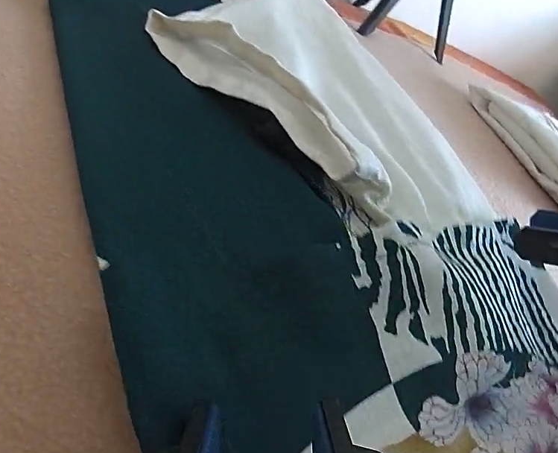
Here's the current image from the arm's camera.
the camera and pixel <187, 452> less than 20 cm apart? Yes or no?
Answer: Yes.
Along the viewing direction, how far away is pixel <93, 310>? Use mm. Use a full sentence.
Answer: The distance from the camera to pixel <93, 310> is 142 mm.
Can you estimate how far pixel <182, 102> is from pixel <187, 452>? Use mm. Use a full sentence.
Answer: Measured point to point, pixel <187, 452> and pixel <182, 102> are 185 mm apart.
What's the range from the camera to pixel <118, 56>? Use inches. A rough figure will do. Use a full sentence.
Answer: Looking through the camera, pixel <118, 56> is about 9 in away.
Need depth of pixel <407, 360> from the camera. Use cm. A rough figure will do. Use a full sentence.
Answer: Pixel <407, 360> appears at a camera distance of 17 cm.
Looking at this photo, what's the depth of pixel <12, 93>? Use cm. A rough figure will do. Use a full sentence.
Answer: The distance from the camera to pixel <12, 93> is 20 cm.
